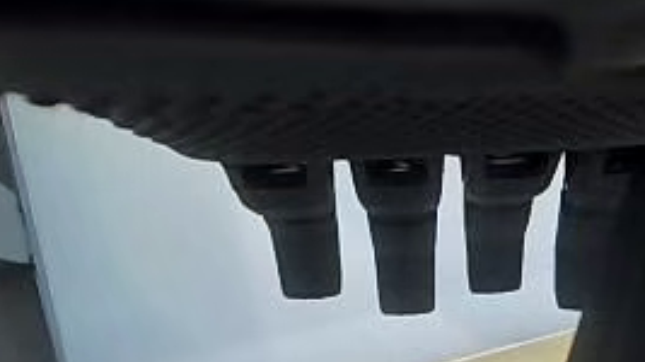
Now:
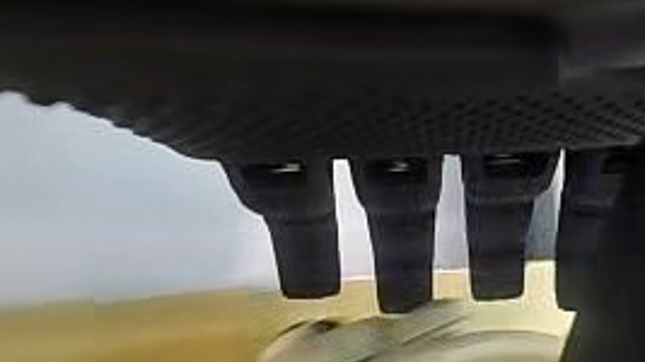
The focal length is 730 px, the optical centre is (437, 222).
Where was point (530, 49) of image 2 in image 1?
on the gripper
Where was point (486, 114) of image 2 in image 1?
on the gripper
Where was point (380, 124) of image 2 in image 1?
on the gripper
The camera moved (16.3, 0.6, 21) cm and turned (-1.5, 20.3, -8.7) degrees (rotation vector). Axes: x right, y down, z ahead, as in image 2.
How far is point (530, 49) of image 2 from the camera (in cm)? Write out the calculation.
In image 1: it moves with the camera, so can't triangulate
Depth by eye ~ 6.3 cm
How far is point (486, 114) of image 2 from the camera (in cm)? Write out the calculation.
In image 1: it moves with the camera, so can't triangulate
Depth by eye ~ 7.5 cm
